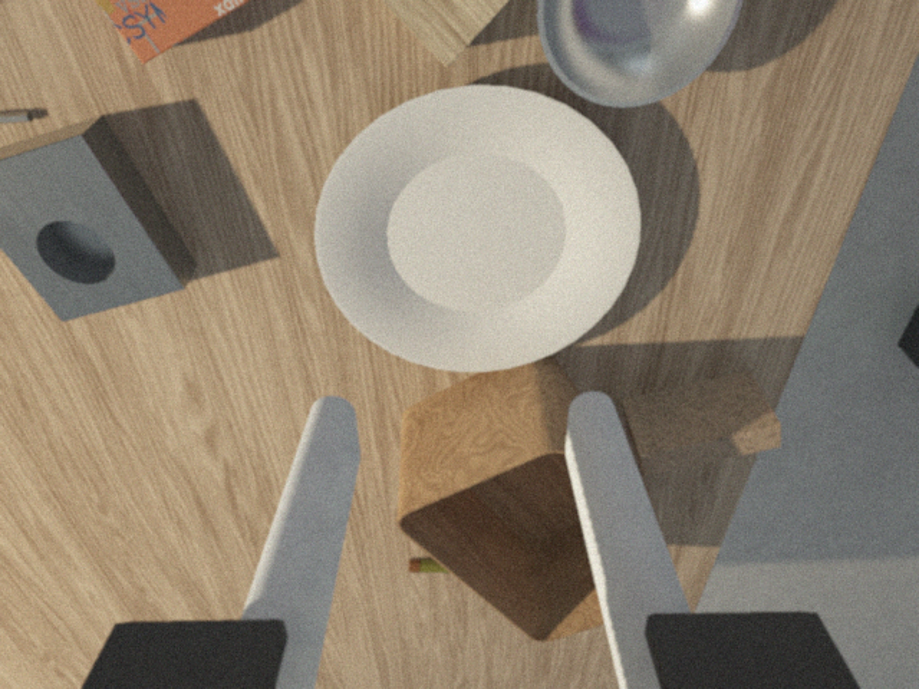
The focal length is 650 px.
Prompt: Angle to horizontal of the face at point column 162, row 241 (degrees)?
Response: 89°

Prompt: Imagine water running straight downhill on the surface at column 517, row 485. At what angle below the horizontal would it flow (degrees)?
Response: 0°

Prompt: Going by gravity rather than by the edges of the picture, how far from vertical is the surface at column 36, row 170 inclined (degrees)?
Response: 90°

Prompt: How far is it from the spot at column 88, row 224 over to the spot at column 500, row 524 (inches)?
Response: 16 inches

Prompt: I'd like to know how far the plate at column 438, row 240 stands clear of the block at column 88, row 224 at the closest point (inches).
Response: 3 inches

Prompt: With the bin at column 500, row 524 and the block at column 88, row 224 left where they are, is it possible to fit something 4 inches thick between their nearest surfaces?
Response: Yes

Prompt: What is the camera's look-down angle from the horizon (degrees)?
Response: 51°

